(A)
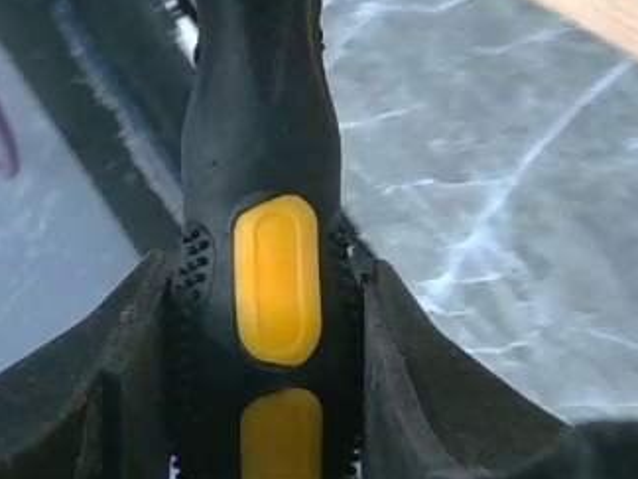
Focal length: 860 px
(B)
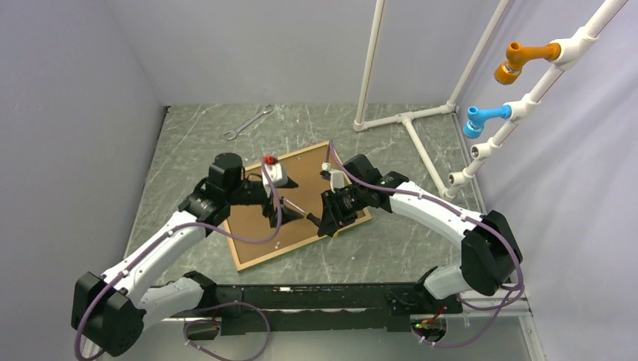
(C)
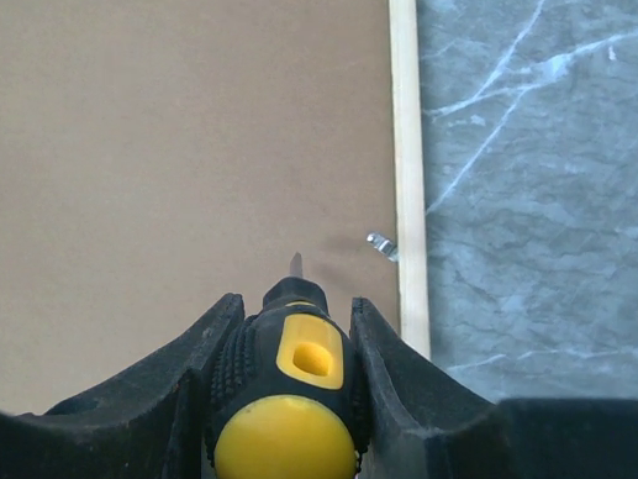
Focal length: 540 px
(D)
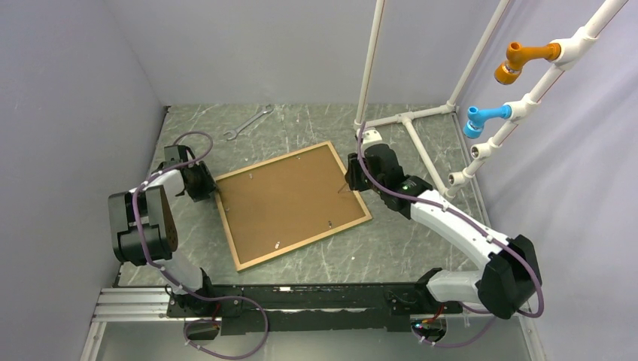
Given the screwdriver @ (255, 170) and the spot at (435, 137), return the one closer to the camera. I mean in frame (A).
the screwdriver @ (255, 170)
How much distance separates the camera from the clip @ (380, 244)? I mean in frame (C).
29.9 cm
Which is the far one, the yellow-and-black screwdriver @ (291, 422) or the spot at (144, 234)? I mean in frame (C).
the spot at (144, 234)
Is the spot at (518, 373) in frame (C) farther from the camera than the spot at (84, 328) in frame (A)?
yes
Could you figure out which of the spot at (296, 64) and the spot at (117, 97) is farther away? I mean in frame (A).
the spot at (117, 97)
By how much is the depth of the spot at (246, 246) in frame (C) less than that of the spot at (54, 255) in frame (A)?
15.9 cm
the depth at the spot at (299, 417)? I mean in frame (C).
8.8 cm
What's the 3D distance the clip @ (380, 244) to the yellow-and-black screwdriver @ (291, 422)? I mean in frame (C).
21.6 cm
